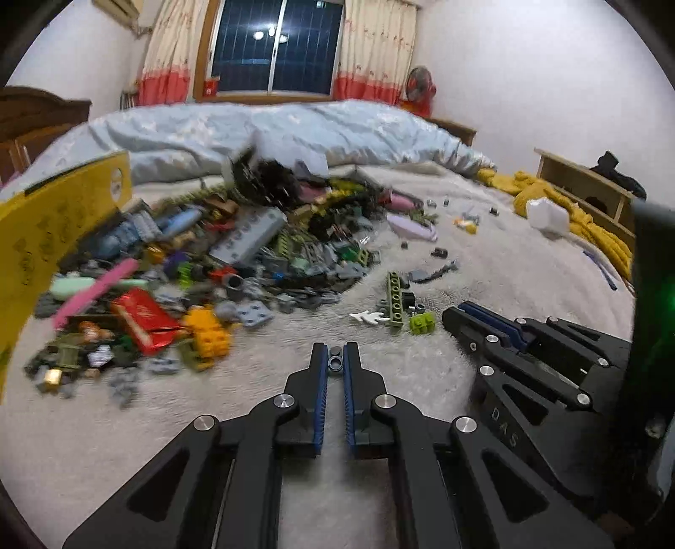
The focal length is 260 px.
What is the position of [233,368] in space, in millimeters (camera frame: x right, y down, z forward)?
(-50, 41, 114)

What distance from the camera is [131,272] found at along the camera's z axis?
134 millimetres

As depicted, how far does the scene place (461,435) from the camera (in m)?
0.06

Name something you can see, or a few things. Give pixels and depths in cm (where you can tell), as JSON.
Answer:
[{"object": "lime brick", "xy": [422, 323], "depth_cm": 14.8}, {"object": "yellow box lid", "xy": [51, 228]}, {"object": "small dark grey round plate", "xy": [336, 362], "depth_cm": 12.2}, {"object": "olive holed beam", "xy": [395, 299], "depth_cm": 16.0}]

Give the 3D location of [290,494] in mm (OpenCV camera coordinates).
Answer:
(-17, 77, 71)

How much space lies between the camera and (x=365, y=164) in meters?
0.60

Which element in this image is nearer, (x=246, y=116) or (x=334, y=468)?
(x=334, y=468)

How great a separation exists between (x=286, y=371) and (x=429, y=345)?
3.21 inches

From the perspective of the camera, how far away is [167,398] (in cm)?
9.2

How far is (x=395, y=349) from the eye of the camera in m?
0.14

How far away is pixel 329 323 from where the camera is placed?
14.7cm

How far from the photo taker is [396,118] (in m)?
0.74

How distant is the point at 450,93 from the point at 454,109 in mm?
182

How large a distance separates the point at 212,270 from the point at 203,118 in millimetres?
621

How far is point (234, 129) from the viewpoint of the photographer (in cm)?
52.1

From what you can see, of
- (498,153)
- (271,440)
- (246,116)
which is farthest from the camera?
(498,153)

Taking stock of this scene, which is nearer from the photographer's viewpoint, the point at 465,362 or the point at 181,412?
the point at 181,412

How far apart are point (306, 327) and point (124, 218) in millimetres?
209
